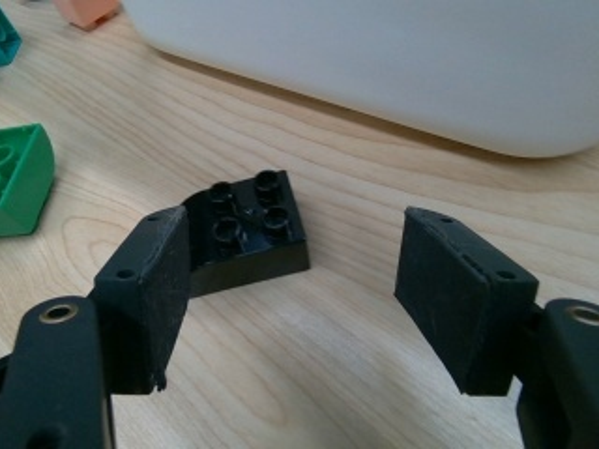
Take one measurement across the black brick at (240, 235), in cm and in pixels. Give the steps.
True size ≈ 3.5 cm
Endpoints: (227, 181), (252, 281)
Apparent size = √((252 − 227)² + (281 − 181)²) = 103 px
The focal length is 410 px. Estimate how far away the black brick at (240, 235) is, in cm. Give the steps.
Distance = focal length × true size / apparent size = 410 × 3.5 / 103 = 13.9 cm
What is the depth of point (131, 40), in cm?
26.1
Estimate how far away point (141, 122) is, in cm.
20.8
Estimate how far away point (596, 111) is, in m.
0.122
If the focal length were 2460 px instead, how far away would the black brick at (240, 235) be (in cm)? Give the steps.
Distance = focal length × true size / apparent size = 2460 × 3.5 / 103 = 83.6 cm
